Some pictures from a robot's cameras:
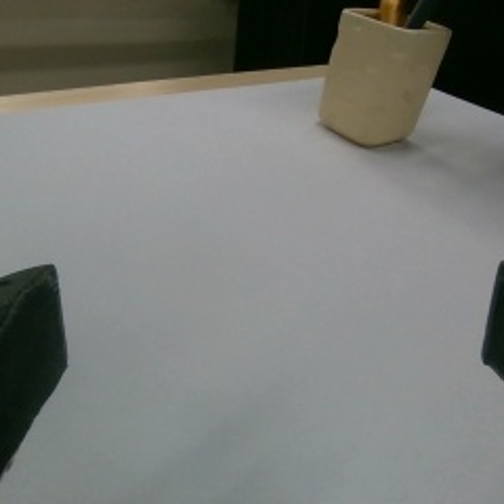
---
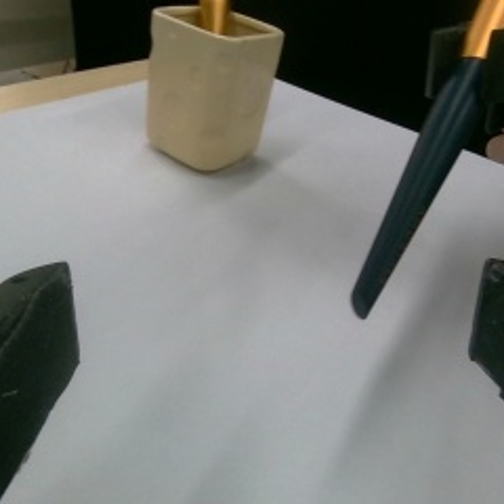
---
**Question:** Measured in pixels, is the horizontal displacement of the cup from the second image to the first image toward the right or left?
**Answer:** Right

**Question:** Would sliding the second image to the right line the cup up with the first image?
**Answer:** Yes

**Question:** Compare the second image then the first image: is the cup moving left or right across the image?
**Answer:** Right

